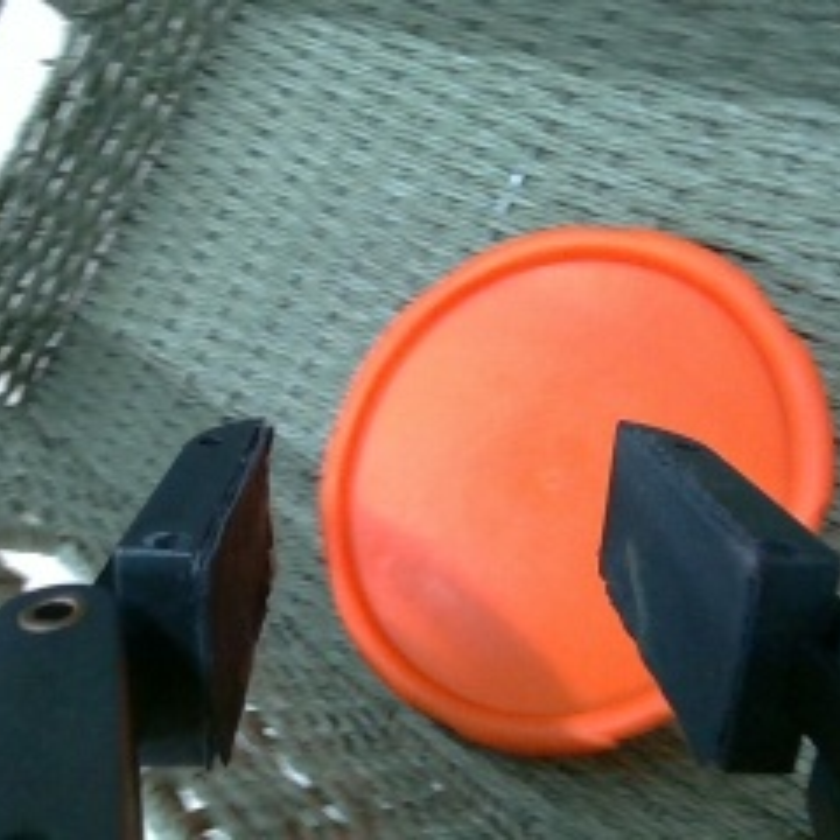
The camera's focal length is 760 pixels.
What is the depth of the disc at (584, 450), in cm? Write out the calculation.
Actual size ≈ 15.0 cm
Edges: (395, 692), (732, 263)
Apparent size = √((732 - 395)² + (692 - 263)²) = 546 px
Depth = focal length · actual size / apparent size = 760 · 15.0 / 546 = 20.9 cm
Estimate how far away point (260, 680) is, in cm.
22.5
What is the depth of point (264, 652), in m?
0.246
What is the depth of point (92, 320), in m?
0.363
